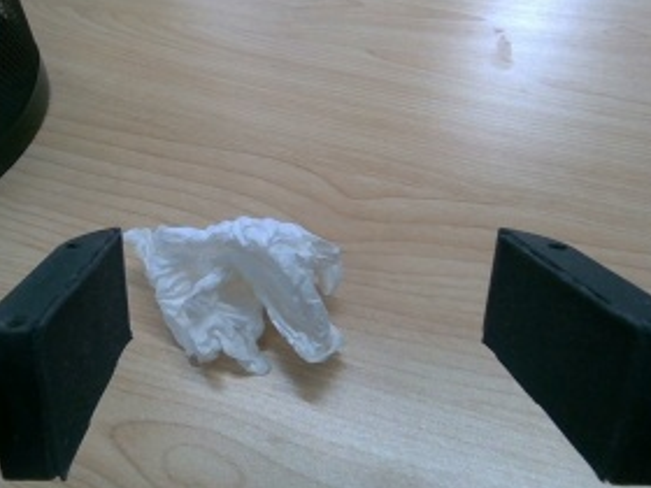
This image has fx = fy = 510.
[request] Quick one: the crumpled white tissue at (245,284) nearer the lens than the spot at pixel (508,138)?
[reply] yep
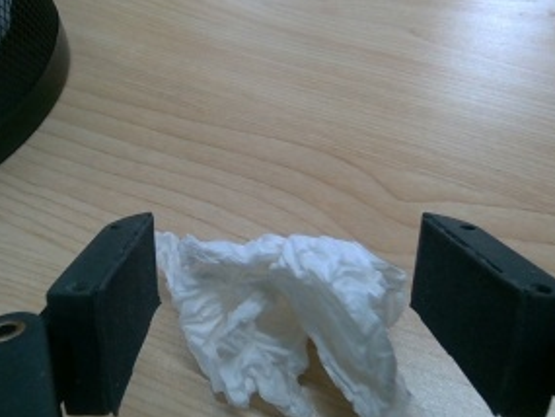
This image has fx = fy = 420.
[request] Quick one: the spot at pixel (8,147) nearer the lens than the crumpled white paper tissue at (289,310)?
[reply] nope
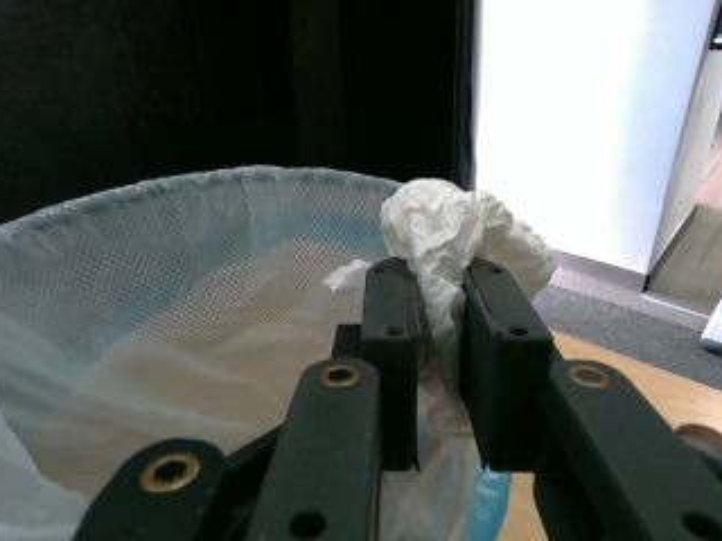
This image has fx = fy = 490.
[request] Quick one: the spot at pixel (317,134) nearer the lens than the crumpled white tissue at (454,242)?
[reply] nope
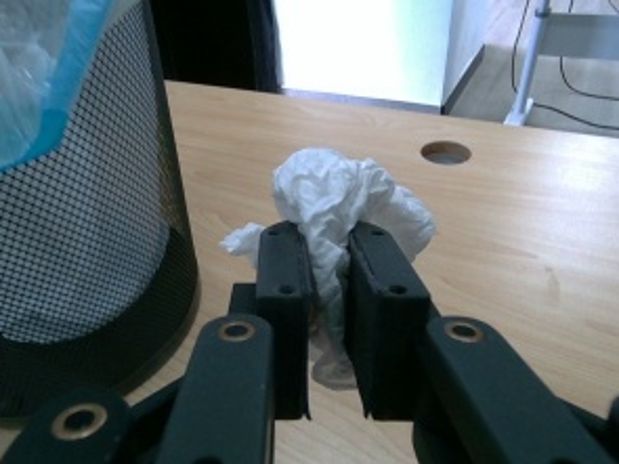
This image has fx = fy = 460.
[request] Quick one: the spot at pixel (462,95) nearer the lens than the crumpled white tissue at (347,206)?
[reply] nope
